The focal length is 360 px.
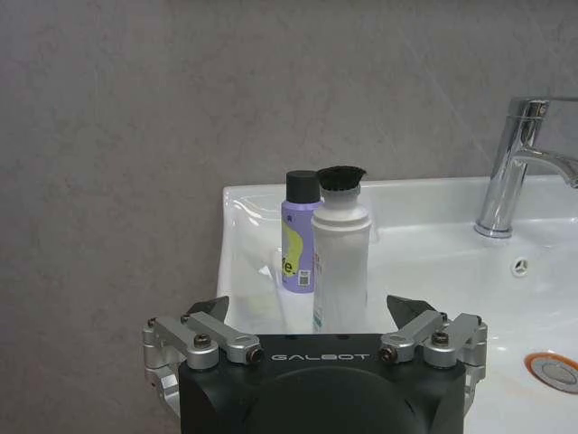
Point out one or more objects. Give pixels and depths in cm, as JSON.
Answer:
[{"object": "white bottle", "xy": [342, 262], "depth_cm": 22.9}]

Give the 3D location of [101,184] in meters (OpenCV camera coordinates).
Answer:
(-0.255, -0.049, 0.475)

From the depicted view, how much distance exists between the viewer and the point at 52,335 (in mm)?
541

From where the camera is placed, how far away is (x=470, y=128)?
20.90 inches

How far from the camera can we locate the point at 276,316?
0.998 feet

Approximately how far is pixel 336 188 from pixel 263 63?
308 millimetres

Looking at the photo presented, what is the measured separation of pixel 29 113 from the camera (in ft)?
1.424

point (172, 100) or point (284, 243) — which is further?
point (172, 100)

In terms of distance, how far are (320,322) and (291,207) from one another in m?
0.122

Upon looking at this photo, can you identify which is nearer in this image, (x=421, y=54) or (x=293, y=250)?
(x=293, y=250)

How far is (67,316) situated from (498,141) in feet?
2.338

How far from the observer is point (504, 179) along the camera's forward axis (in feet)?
1.572

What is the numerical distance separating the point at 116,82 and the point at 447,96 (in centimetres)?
44.7

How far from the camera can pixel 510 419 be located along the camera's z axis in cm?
36.9

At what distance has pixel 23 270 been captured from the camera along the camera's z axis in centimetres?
49.8

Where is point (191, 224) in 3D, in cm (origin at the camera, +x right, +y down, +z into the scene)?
(-14.3, 0.5, 51.3)

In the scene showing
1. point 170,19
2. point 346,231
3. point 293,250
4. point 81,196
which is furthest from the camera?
point 81,196

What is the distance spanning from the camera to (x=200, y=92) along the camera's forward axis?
1.496 feet
